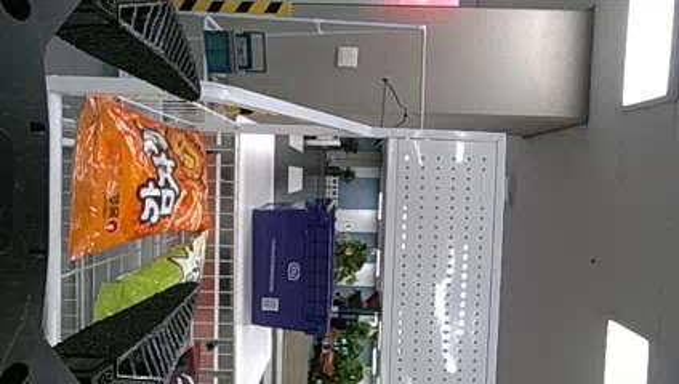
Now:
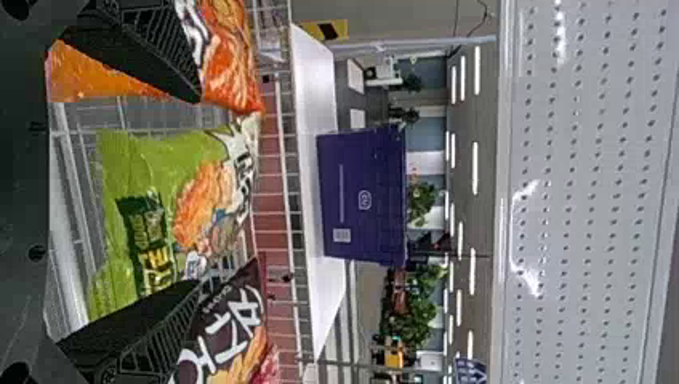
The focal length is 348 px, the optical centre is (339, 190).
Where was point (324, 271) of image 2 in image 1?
[250, 339]
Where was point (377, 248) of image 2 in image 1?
[302, 318]
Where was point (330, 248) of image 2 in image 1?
[258, 317]
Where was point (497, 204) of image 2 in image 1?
[384, 306]
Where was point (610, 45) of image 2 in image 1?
[454, 204]
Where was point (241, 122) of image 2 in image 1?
[193, 241]
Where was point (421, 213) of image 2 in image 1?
[353, 271]
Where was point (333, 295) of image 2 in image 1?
[258, 362]
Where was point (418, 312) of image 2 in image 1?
[346, 374]
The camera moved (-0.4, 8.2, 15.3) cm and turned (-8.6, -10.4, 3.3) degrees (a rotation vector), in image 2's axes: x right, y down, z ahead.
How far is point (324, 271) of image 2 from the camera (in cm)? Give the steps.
Same point in image 1: (250, 339)
Lens distortion: small
Corrected for the turn = (250, 339) rotated by (8.6, 10.4, -3.3) degrees = (324, 280)
Parallax in y = 280 − 271 = 9 px, too small to triangulate
Depth ≈ 140.5 cm
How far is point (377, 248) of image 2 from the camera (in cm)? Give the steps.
Same point in image 1: (302, 318)
Lens distortion: small
Corrected for the turn = (302, 318) rotated by (8.6, 10.4, -3.3) degrees = (371, 261)
Parallax in y = 261 − 248 = 13 px
Pixels from centre = 261 − 190 = 71 px
Depth = (focal length × move down − pixels from centre × move ahead) / parallax = (348 × 8.2 − 71 × 15.3) / 13 = (2853.6 − 1086.3) / 13 = 1767.3 / 13 = 135.9 cm
